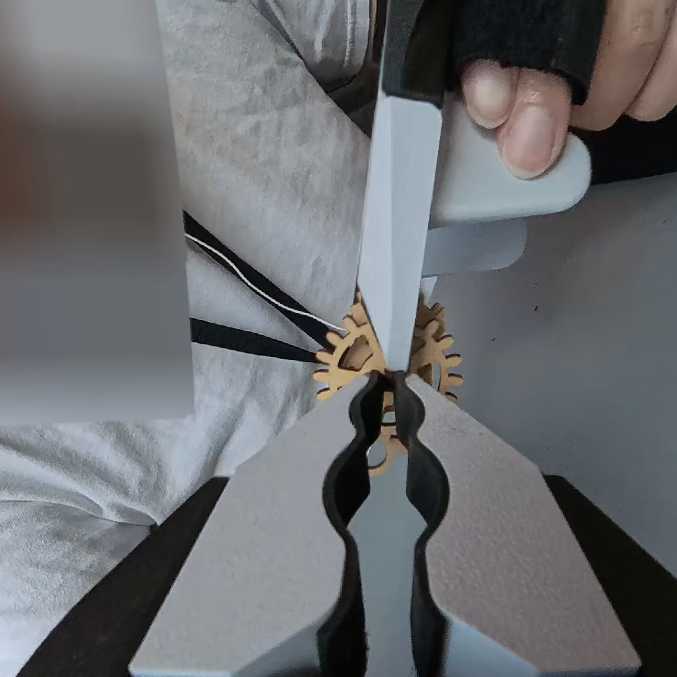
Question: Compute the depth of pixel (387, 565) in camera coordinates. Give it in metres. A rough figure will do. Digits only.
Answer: 0.29

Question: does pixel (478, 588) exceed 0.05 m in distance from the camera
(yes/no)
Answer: Yes.

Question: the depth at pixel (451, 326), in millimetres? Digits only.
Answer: 334

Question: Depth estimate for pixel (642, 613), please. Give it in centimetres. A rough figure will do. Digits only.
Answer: 6

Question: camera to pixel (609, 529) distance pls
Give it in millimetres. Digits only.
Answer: 76

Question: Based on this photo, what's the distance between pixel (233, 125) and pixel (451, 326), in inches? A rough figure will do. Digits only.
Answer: 7

